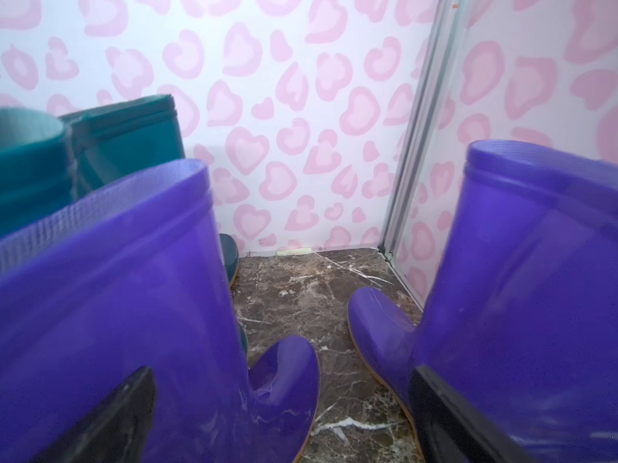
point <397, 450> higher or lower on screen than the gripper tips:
lower
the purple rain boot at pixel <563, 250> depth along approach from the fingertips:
6.5 centimeters
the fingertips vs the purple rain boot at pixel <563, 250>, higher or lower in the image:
lower
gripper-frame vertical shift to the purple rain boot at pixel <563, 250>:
up 1.4 centimeters
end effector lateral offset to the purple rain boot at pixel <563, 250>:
right 15.7 centimeters
